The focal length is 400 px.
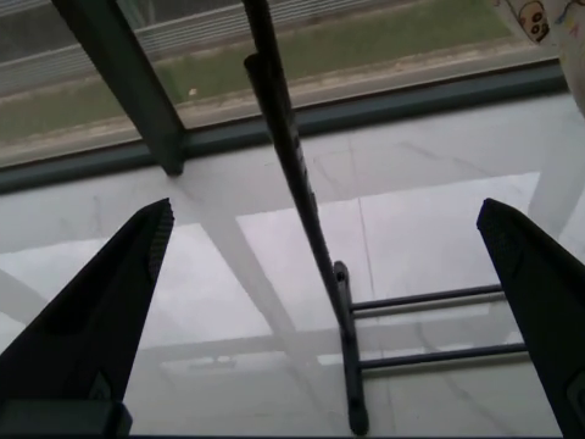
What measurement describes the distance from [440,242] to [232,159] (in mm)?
755

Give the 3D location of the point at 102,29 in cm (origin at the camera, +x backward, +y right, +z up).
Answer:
(-105.3, -50.6, 50.7)

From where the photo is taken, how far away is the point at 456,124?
1291mm

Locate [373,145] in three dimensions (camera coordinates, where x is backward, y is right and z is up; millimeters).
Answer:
(-1314, 268, 243)

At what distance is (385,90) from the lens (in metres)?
1.364

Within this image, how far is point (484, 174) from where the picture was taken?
1.155 meters

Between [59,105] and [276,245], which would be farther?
[59,105]

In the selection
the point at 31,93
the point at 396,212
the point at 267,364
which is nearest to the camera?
the point at 267,364

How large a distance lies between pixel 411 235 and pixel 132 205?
3.035 feet

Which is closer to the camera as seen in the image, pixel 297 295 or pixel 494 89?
pixel 297 295

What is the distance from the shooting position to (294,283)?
1080mm

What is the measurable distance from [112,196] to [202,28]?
2.174 ft

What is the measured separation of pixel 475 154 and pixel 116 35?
1.102 metres

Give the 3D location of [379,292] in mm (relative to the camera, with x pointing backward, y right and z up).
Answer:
(-1014, 223, -186)

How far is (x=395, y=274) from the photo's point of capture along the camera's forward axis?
3.384 ft

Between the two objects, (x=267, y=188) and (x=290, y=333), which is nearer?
(x=290, y=333)

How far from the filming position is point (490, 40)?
1.250m

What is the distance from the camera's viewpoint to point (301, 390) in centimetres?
91.2

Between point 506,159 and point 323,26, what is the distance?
677mm

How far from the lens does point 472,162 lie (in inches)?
46.87

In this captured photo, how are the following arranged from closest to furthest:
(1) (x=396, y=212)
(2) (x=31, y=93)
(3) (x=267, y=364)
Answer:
(3) (x=267, y=364) < (1) (x=396, y=212) < (2) (x=31, y=93)

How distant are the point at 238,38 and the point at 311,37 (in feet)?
0.741

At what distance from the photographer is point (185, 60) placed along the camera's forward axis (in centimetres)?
127.0
